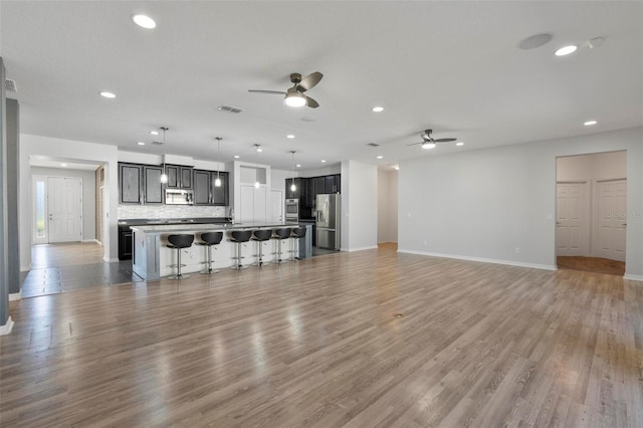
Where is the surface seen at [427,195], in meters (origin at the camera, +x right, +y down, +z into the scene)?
(3.13, -0.55, 8.72)

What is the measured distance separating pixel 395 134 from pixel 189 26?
443cm

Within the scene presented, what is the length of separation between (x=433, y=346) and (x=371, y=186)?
7569mm

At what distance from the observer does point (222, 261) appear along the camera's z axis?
644cm

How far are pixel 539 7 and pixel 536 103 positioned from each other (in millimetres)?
2533

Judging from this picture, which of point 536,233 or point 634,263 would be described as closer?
point 634,263

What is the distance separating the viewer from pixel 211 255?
6.20m

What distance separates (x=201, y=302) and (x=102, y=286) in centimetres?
212

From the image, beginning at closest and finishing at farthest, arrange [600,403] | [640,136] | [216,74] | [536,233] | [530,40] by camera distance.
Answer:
[600,403] → [530,40] → [216,74] → [640,136] → [536,233]

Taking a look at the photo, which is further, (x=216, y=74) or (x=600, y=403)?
(x=216, y=74)

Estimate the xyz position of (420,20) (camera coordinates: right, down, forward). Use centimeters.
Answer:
(81, -159, 242)

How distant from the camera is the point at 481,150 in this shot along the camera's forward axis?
762 centimetres

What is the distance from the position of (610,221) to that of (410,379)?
880 cm

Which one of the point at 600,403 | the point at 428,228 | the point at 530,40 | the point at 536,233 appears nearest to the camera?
the point at 600,403

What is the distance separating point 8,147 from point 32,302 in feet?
7.23

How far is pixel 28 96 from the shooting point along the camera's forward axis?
4.13 metres

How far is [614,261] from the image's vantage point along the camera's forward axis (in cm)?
758

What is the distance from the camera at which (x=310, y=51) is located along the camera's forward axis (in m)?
2.90

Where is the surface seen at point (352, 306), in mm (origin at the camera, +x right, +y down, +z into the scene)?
(416, 1262, 4012)

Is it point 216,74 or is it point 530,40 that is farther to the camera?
point 216,74

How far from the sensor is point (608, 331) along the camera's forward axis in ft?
10.8

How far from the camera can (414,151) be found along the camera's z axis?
7.84 metres

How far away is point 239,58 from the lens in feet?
10.1
